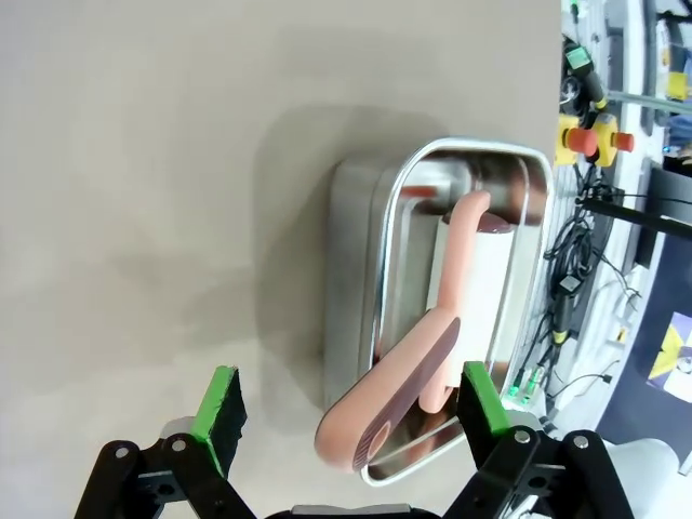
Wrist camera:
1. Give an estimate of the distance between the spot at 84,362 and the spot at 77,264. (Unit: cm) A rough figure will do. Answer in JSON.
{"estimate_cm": 4}
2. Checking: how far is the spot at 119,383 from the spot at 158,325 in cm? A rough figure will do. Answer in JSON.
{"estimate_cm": 3}
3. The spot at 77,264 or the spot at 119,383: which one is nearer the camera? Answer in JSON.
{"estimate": "spot at 77,264"}
